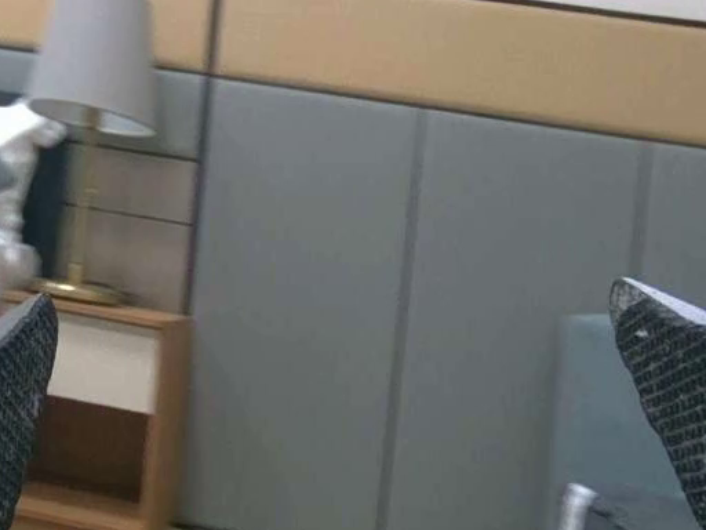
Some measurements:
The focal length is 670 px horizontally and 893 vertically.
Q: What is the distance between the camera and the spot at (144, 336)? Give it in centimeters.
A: 146.7 centimeters
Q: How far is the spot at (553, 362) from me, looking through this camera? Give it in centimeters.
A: 172.9 centimeters
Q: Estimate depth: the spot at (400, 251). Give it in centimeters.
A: 175.5 centimeters
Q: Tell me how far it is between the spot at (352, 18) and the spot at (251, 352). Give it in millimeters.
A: 714 millimeters
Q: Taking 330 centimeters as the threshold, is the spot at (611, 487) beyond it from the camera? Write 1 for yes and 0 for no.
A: 0
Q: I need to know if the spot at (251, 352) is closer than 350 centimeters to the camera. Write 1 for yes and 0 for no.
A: 1
